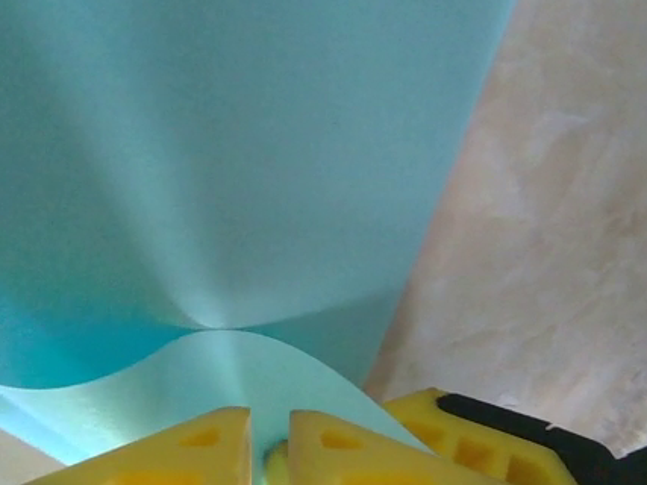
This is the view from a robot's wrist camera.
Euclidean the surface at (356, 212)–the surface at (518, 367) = 11.4 cm
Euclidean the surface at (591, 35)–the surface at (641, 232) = 9.7 cm
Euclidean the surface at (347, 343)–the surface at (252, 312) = 3.2 cm
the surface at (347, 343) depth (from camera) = 13.9 cm
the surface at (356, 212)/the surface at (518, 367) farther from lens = the surface at (518, 367)
